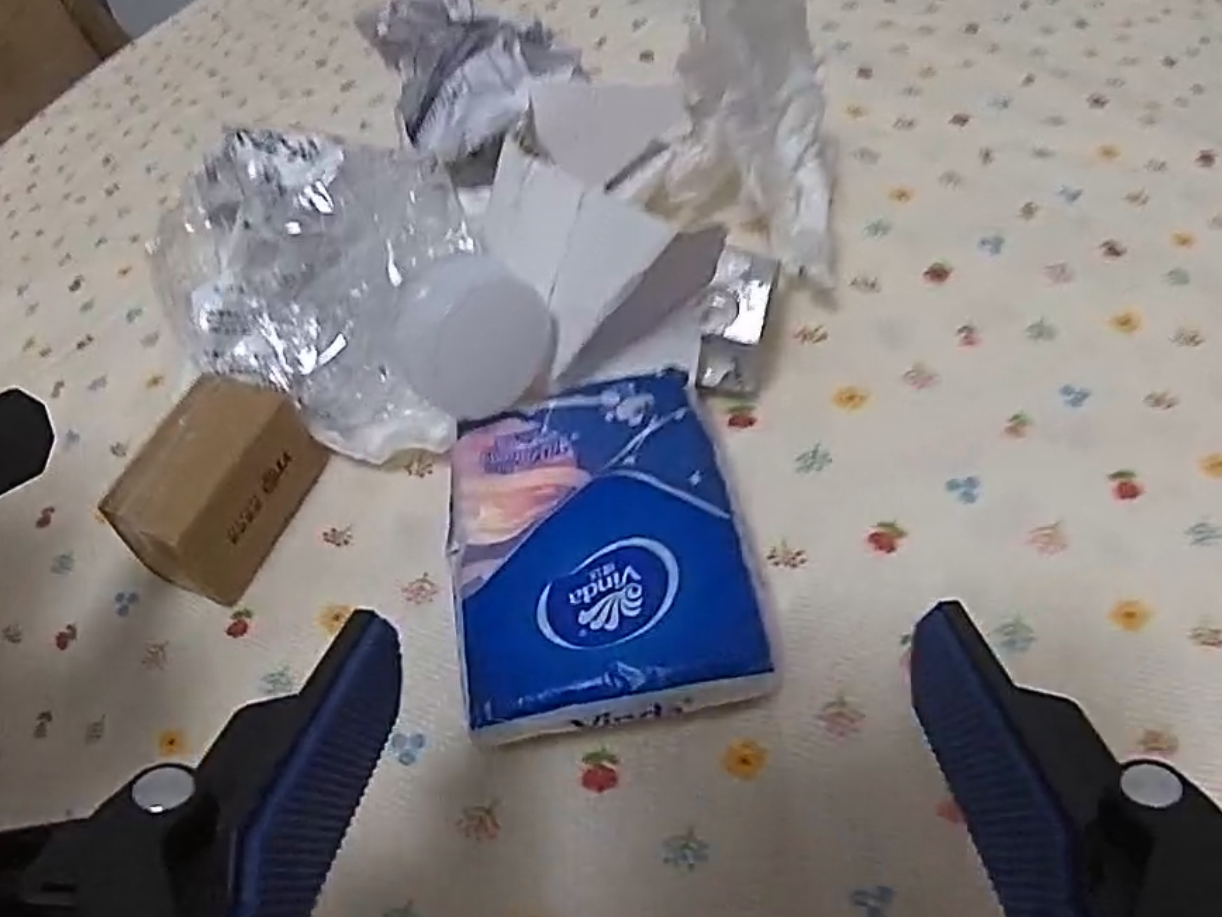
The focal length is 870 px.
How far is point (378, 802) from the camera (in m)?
0.14
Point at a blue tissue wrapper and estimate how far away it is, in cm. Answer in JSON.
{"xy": [608, 600], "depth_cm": 14.7}
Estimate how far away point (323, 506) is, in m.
0.20
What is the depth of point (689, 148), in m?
0.23
